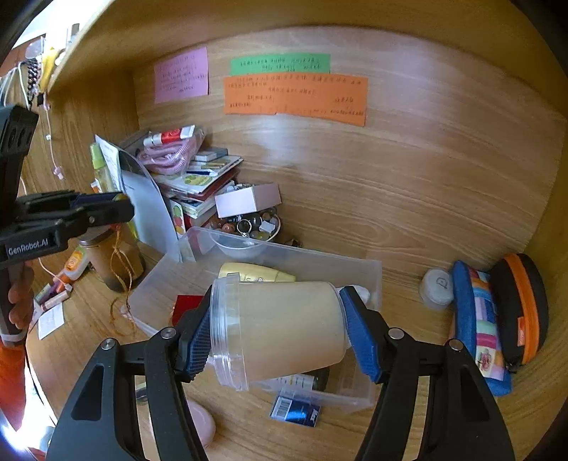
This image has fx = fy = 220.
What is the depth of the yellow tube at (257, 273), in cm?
29.8
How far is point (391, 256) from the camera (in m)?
0.317
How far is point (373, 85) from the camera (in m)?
0.196
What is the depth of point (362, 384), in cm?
14.1
